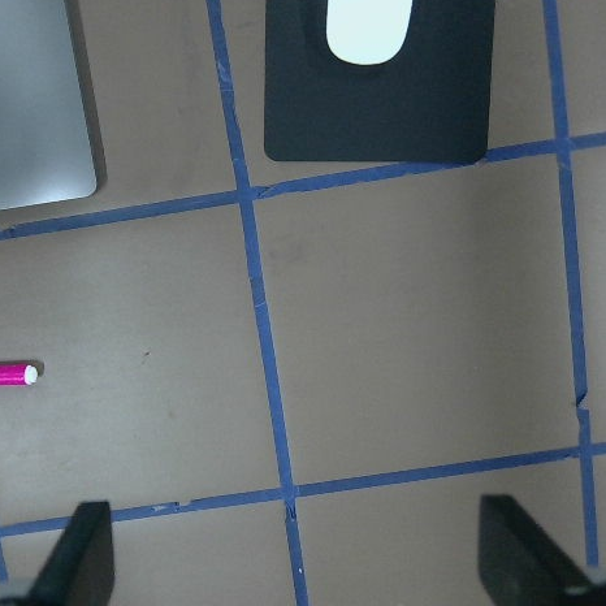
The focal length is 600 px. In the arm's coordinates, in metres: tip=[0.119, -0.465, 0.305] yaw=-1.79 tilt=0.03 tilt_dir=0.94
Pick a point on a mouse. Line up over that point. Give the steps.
Mouse: at (367, 13)
Going straight down, the gripper lands at: (276, 336)
Gap right in the picture ≈ 0.067 m
Gap up in the picture ≈ 0.233 m
Picture right, in the arm's axes = (cos(yaw), sin(yaw)) = (cos(-1.79), sin(-1.79)) = (-0.217, -0.976)
Picture up, in the arm's axes = (-sin(yaw), cos(yaw)) = (0.976, -0.217)
Move = gap right × picture right + gap up × picture up = 0.067 × (-0.217, -0.976) + 0.233 × (0.976, -0.217) = (0.213, -0.116) m
Goal = tip + move = (0.119, -0.465) + (0.213, -0.116) = (0.332, -0.581) m
Distance to move = √(0.213² + (-0.116)²) = 0.243 m
Lined up already (within 0.02 m)? 0.243 ≥ 0.02, so no
